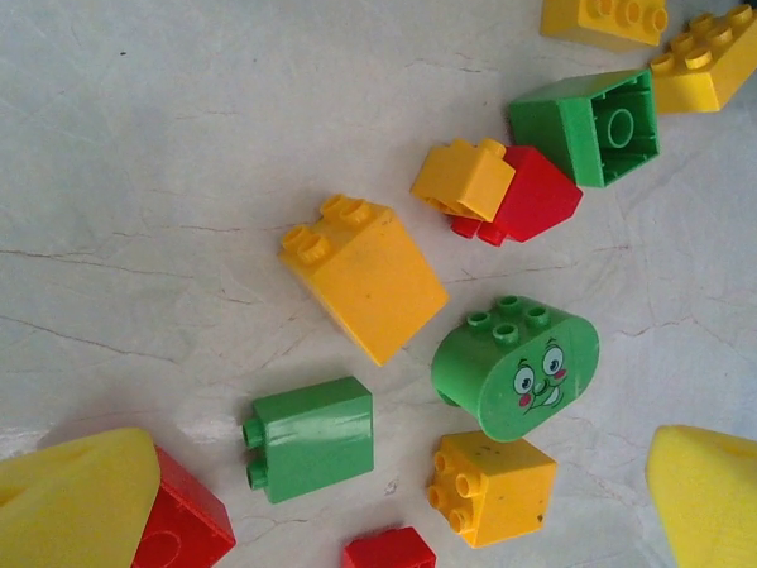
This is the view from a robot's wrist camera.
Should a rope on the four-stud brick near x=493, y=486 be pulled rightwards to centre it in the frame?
no
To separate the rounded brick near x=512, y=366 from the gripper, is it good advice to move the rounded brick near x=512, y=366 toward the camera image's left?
no
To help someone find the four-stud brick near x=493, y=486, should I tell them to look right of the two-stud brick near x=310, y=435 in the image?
yes
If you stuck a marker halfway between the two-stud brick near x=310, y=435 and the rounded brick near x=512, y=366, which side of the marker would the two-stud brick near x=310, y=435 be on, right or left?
left
